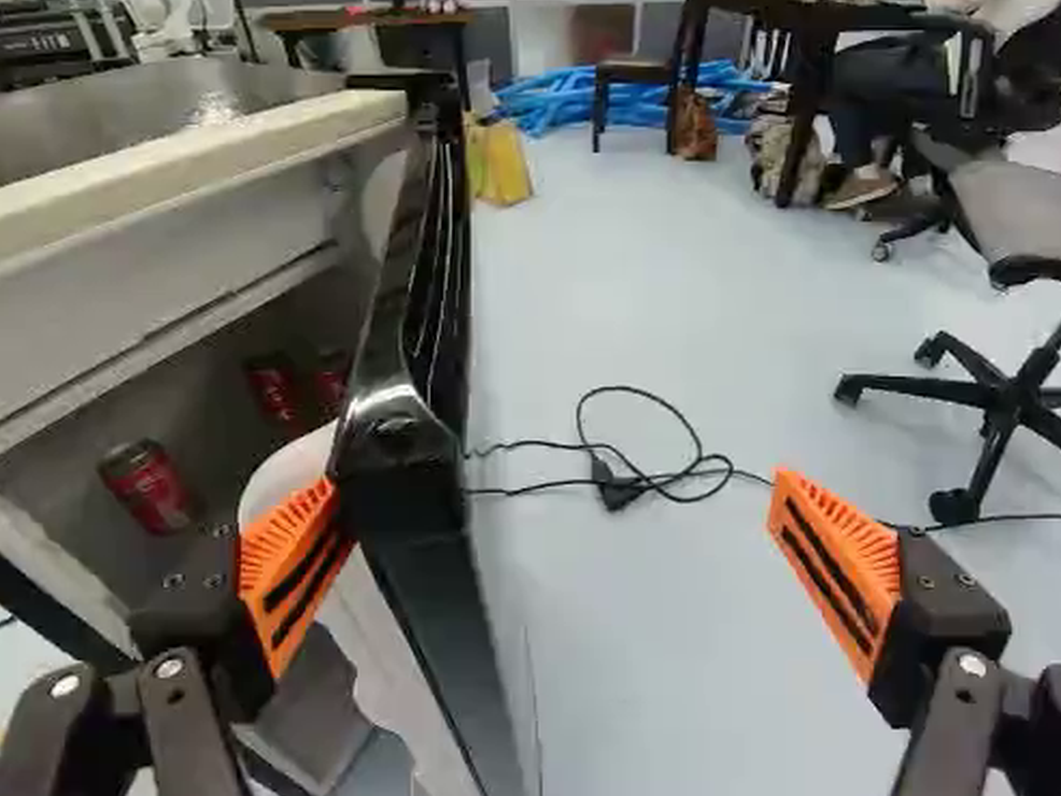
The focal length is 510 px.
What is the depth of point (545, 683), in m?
0.811
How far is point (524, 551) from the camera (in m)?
1.002
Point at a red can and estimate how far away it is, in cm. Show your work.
Position in the image: (138, 470)
Endpoints: (121, 447), (178, 532)
Size in the image = sqrt((178 - 121)^2 + (532 - 447)^2) = 102 px
Actual size ≈ 11.1 cm
Distance from the camera = focal length * actual size / size in the image = 510 * 11.1 / 102 = 55.5 cm
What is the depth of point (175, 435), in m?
0.618
